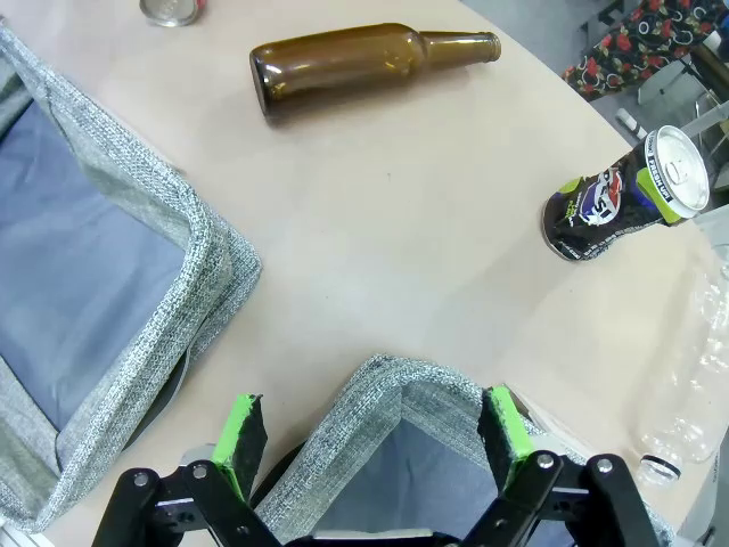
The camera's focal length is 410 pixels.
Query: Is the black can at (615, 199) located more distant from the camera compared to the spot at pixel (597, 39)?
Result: no
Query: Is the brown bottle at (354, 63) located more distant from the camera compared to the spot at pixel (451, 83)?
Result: no
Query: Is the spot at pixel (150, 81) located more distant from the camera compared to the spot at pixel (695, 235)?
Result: no
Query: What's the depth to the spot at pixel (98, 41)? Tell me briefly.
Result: Somewhere near 26.7 centimetres.
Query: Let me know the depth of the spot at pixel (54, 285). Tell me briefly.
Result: It's roughly 23.4 centimetres from the lens.
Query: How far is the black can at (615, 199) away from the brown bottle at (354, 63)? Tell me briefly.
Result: Best guess: 19.5 centimetres.
